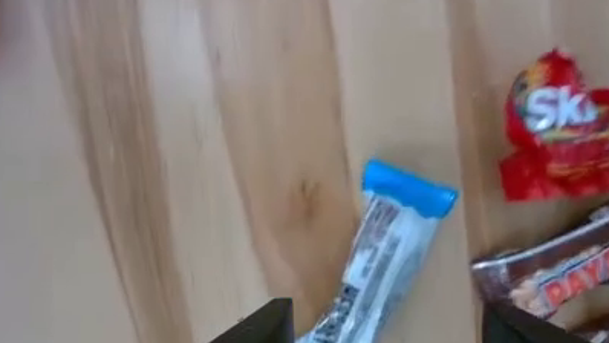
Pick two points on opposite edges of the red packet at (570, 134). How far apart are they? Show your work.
Physical size: about 5.0 cm
Endpoints: (565, 196), (576, 64)
Size in the image = sqrt((576 - 565)^2 + (196 - 64)^2) = 132 px
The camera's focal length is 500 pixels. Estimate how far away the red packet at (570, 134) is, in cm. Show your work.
Distance from the camera = focal length * physical size / size in the image = 500 * 5.0 / 132 = 18.9 cm
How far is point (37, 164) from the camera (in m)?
0.149
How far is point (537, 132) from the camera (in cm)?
17.7
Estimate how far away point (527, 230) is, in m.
0.212
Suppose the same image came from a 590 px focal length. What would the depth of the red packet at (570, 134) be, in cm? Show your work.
Distance from the camera = focal length * physical size / size in the image = 590 * 5.0 / 132 = 22.3 cm
